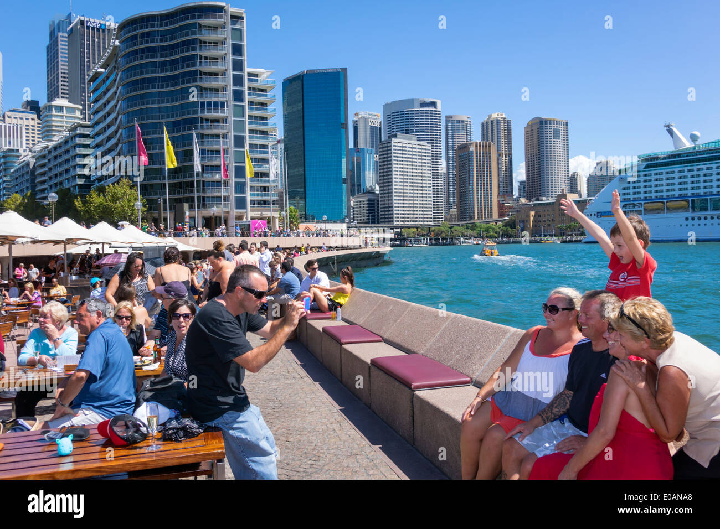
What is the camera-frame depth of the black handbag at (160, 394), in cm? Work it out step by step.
Opposite edges: (136, 396), (186, 396)
Actual size parallel to the image plane ~ 36.9 cm
Apparent size = 186 - 136 = 50 px
Focal length ~ 530 px
Distance from the camera = focal length * actual size / apparent size = 530 * 36.9 / 50 = 391.1 cm
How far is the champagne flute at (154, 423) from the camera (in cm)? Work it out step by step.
Opposite edges: (153, 402), (153, 451)
Actual size parallel to the image plane ~ 31.6 cm
Apparent size = 451 - 402 = 49 px
Distance from the camera = focal length * actual size / apparent size = 530 * 31.6 / 49 = 341.8 cm
